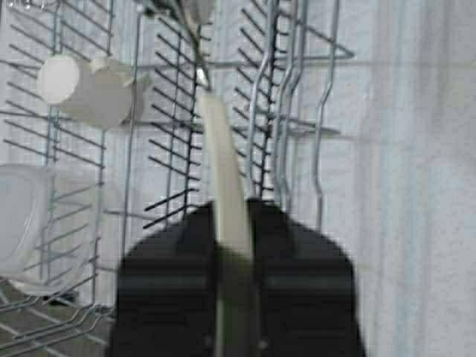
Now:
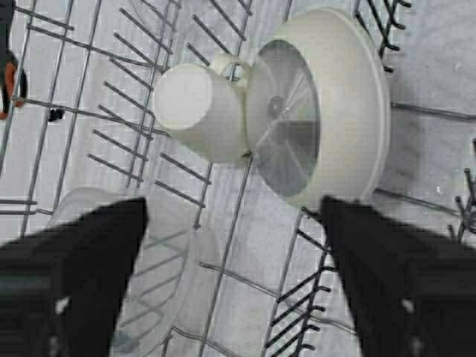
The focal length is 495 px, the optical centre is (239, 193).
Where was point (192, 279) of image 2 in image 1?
[98, 220]
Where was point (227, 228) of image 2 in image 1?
[124, 181]
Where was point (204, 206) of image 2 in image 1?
[103, 167]
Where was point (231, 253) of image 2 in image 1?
[131, 200]
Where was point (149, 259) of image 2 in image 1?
[60, 207]
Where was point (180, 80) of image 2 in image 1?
[56, 68]
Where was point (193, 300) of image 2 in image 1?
[109, 244]
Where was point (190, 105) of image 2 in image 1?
[65, 84]
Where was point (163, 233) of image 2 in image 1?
[71, 189]
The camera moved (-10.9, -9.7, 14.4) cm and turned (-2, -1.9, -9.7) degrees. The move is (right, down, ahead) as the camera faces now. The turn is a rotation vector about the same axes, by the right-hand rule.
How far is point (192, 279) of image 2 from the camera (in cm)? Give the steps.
Same point in image 1: (98, 220)
Lens distortion: small
With the camera's turn undone = (98, 220) rotated by (2, 1.9, 9.7) degrees = (115, 180)
Parallax in y = 180 - 279 = -99 px
Pixels from centre = 180 - 193 = -13 px
Depth = (focal length * move down - pixels from centre * move ahead) / parallax = (495 * (-9.7) - (-13) * 14.4) / (-99) = (-4801.5 - (-187.2)) / (-99) = -4614.3 / (-99) = 46.6 cm
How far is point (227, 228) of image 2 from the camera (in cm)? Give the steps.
Same point in image 1: (124, 181)
Lens distortion: small
With the camera's turn undone = (124, 181) rotated by (2, 1.9, 9.7) degrees = (146, 146)
Parallax in y = 146 - 228 = -82 px
Pixels from centre = 146 - 193 = -47 px
Depth = (focal length * move down - pixels from centre * move ahead) / parallax = (495 * (-9.7) - (-47) * 14.4) / (-82) = (-4801.5 - (-676.8)) / (-82) = -4124.7 / (-82) = 50.3 cm
